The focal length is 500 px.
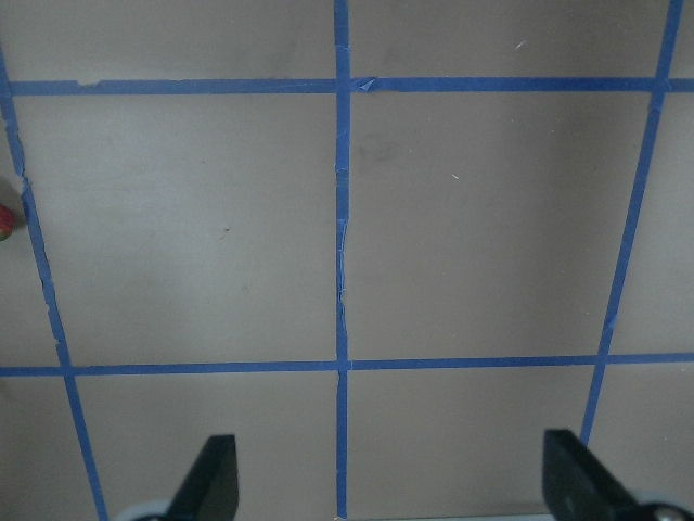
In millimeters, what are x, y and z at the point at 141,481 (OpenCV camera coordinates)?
(-200, 212, 486)

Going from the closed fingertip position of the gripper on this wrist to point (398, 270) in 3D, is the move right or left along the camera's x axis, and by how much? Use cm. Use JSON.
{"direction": "right", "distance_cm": 2.9}

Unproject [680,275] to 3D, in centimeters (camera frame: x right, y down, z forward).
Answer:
(28.3, 1.1, 42.8)

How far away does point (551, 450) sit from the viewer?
13.9 cm

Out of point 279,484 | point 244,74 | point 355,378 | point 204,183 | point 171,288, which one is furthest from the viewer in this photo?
point 279,484

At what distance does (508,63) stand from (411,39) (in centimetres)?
7.2

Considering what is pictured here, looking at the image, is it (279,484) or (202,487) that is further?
(279,484)

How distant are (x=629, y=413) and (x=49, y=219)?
0.538 metres

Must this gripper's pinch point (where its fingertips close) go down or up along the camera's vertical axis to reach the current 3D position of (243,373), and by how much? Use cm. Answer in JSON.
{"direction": "down", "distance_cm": 4.1}

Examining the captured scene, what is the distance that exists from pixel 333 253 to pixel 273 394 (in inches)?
5.75

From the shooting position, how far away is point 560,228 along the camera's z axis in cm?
40.9

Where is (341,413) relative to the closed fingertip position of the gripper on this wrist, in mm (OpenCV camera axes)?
(-19, 81, 305)

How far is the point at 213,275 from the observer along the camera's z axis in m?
0.413

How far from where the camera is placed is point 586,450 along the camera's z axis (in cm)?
12.9

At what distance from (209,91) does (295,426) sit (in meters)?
0.299

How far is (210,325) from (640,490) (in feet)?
1.513

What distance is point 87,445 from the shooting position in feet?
1.537

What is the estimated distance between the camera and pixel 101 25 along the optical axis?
34.4 cm

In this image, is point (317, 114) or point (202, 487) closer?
point (202, 487)

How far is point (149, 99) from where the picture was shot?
36.2 cm

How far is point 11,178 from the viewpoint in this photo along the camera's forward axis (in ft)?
1.242

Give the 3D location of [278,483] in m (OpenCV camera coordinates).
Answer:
(-0.069, 0.217, 0.493)

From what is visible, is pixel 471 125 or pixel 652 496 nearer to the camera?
pixel 471 125

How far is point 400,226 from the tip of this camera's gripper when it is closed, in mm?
260

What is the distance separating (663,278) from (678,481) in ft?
0.773

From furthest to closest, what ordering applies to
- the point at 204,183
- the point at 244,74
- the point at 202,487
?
the point at 204,183
the point at 244,74
the point at 202,487

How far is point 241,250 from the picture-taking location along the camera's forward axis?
0.406 meters
